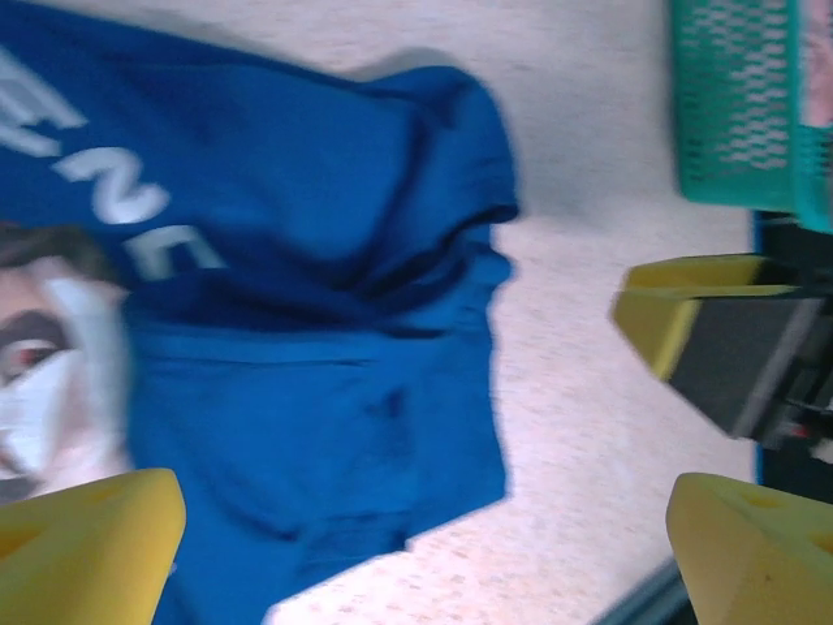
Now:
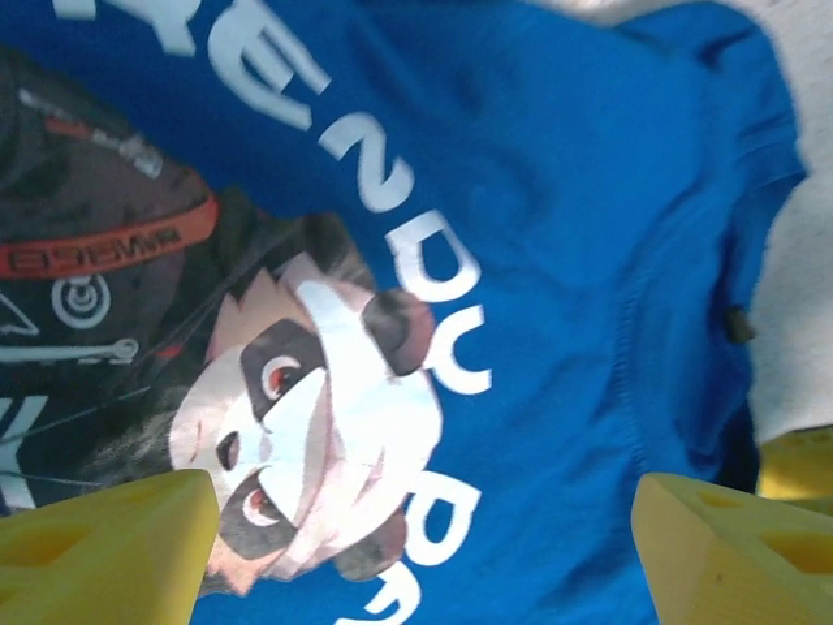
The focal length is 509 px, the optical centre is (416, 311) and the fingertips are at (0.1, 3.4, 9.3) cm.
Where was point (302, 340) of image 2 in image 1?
[54, 327]
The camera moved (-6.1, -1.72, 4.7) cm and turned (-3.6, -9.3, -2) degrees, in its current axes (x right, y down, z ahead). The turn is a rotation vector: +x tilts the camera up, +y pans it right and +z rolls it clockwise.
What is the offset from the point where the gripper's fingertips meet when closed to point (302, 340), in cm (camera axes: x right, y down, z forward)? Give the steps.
Same point in image 1: (54, 327)
Lens distortion: small
Corrected for the turn = (54, 327) rotated by (3.6, 9.3, 2) degrees = (166, 285)
Parallax in x = 166 − 302 = -136 px
Pixels from centre = 166 − 416 = -250 px
Depth = (focal length × move right − pixels from centre × move ahead) / parallax = (509 × (-6.1) − (-250) × 4.7) / (-136) = (-3104.9 − (-1175)) / (-136) = -1929.9 / (-136) = 14.2 cm
Right of the camera = (x − centre x) × depth / focal length = (302 − 416) × 14.2 / 509 = -3.2 cm
Down from the camera = (y − centre y) × depth / focal length = (340 − 311) × 14.2 / 509 = 0.8 cm
Offset = (right, down, depth) − fingertips = (-3.2, 0.8, 14.2) − (0.1, 3.4, 9.3) = (-3.3, -2.6, 4.9) cm
Between the fingers? no
